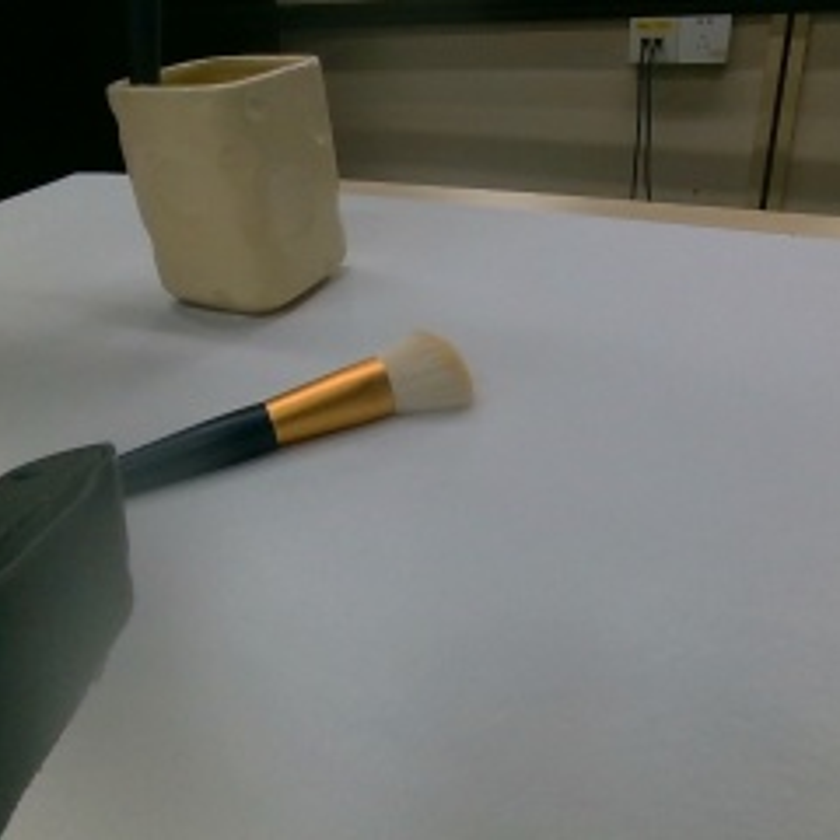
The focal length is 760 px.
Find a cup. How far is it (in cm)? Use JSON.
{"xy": [222, 131], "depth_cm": 32.4}
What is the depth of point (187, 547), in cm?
23.8
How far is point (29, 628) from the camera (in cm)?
6.9
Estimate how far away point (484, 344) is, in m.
0.33
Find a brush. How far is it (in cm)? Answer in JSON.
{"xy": [407, 379], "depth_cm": 28.2}
